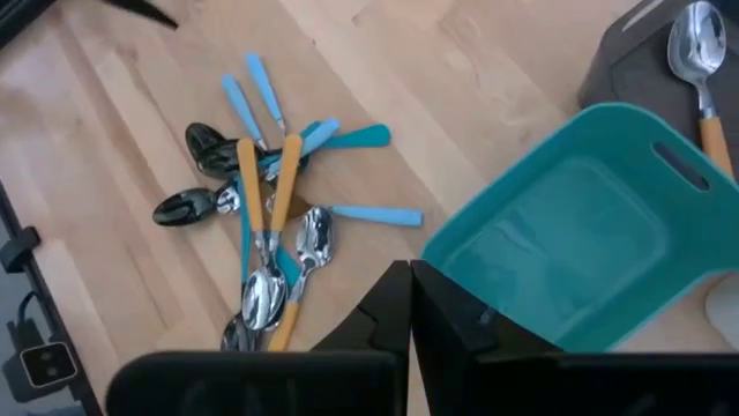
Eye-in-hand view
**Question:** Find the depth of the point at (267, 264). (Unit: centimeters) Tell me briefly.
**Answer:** From the viewpoint of this photo, the point at (267, 264) is 37.3 centimeters away.

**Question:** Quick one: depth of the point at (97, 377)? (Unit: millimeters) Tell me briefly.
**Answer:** Along the camera's viewing axis, the point at (97, 377) is 408 millimeters out.

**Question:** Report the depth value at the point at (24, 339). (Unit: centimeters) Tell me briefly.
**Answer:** In camera coordinates, the point at (24, 339) has a depth of 40.1 centimeters.

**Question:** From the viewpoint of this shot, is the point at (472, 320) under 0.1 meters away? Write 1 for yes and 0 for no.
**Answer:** 1

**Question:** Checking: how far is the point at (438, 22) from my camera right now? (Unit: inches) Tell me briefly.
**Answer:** The camera is separated from the point at (438, 22) by 15.1 inches.

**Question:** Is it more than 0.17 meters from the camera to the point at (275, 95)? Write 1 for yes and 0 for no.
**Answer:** 1

